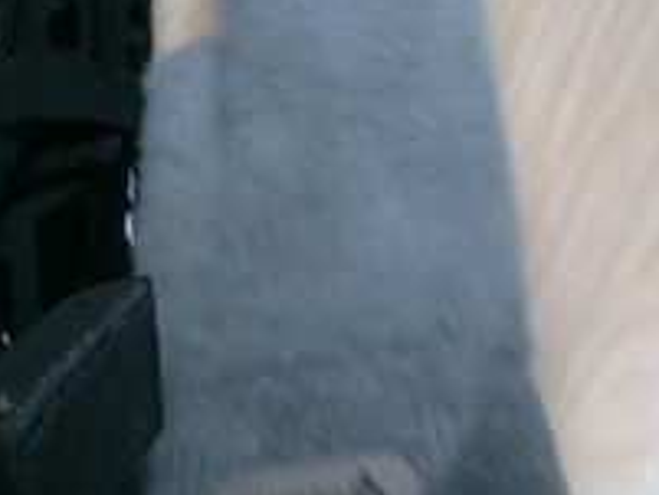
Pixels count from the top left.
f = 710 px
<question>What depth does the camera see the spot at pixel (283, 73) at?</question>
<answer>about 18.0 centimeters</answer>
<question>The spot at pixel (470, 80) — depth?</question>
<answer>about 17.6 centimeters</answer>
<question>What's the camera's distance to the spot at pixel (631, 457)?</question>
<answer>about 16.0 centimeters</answer>
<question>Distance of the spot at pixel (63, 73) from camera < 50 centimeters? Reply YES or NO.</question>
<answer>YES</answer>
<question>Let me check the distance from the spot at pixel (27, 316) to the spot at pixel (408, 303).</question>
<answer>about 9.0 centimeters</answer>
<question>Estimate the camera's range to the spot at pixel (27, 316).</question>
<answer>about 17.0 centimeters</answer>
